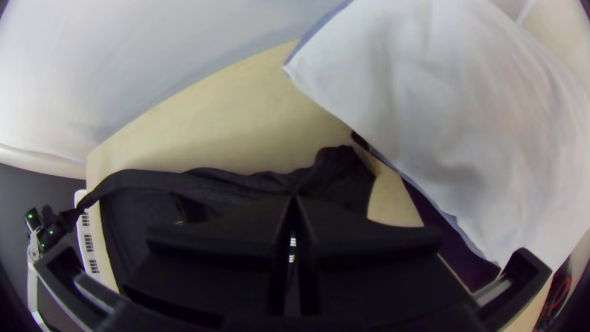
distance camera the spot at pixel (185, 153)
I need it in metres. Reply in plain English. The camera is separated from the spot at pixel (185, 153) by 0.278 m.
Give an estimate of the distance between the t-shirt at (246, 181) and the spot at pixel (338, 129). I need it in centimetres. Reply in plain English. The real-world distance between the t-shirt at (246, 181) and the spot at pixel (338, 129) is approximately 10.9 cm.
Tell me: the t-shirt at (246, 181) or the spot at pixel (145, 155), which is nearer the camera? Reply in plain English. Weighing the t-shirt at (246, 181) against the spot at pixel (145, 155) for camera distance, the nearer is the t-shirt at (246, 181).
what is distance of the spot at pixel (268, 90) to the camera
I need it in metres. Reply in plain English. The spot at pixel (268, 90) is at a depth of 0.245 m.
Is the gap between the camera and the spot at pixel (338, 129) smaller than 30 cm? Yes.
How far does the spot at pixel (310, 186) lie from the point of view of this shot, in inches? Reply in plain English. Relative to the camera, the spot at pixel (310, 186) sits at a depth of 7.4 in.
